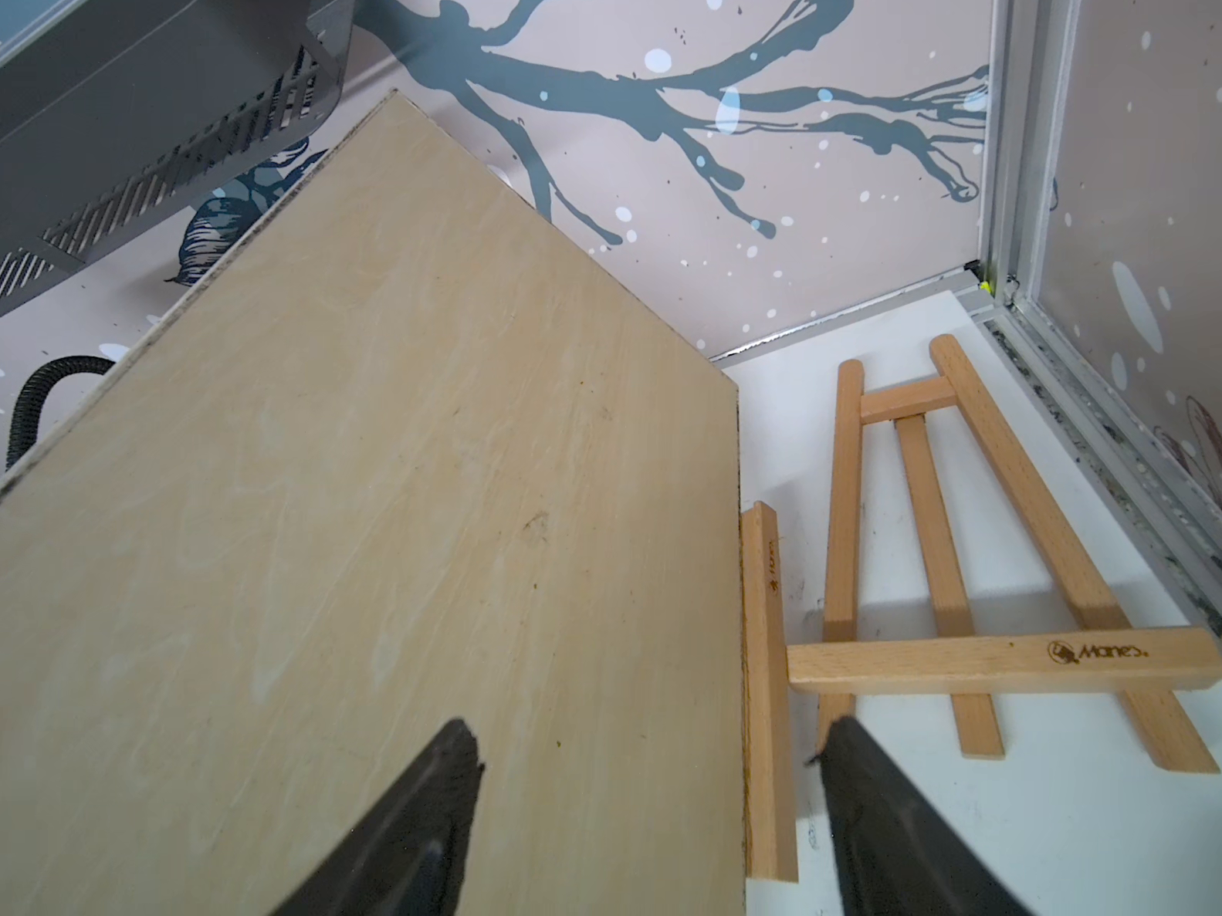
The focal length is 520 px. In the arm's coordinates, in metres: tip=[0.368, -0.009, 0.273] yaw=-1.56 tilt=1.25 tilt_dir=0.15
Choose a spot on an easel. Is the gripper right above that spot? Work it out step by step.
Easel: pixel (1135, 663)
Going straight down, the gripper lands at: (836, 896)
Gap right in the picture ≈ 0.158 m
Gap up in the picture ≈ 0.071 m
Picture right, in the arm's axes = (cos(yaw), sin(yaw)) = (cos(-1.56), sin(-1.56)) = (0.011, -1.000)
Picture up, in the arm's axes = (-sin(yaw), cos(yaw)) = (1.000, 0.011)
Move = gap right × picture right + gap up × picture up = 0.158 × (0.011, -1.000) + 0.071 × (1.000, 0.011) = (0.073, -0.157) m
New position = tip + move = (0.368, -0.009) + (0.073, -0.157) = (0.441, -0.166) m
Distance to move = √(0.073² + (-0.157)²) = 0.173 m
Lined up (within 0.02 m)? 0.173 ≥ 0.02, so no
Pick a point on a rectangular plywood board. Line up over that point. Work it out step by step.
Rectangular plywood board: pixel (378, 512)
Going straight down, the gripper lands at: (836, 896)
Gap right in the picture ≈ -0.116 m
Gap up in the picture ≈ 0.087 m
Picture right, in the arm's axes = (cos(yaw), sin(yaw)) = (cos(-1.56), sin(-1.56)) = (0.011, -1.000)
Picture up, in the arm's axes = (-sin(yaw), cos(yaw)) = (1.000, 0.011)
Move = gap right × picture right + gap up × picture up = -0.116 × (0.011, -1.000) + 0.087 × (1.000, 0.011) = (0.086, 0.117) m
New position = tip + move = (0.368, -0.009) + (0.086, 0.117) = (0.454, 0.108) m
Distance to move = √(0.086² + 0.117²) = 0.145 m
Already lined up (within 0.02 m)? 0.145 ≥ 0.02, so no
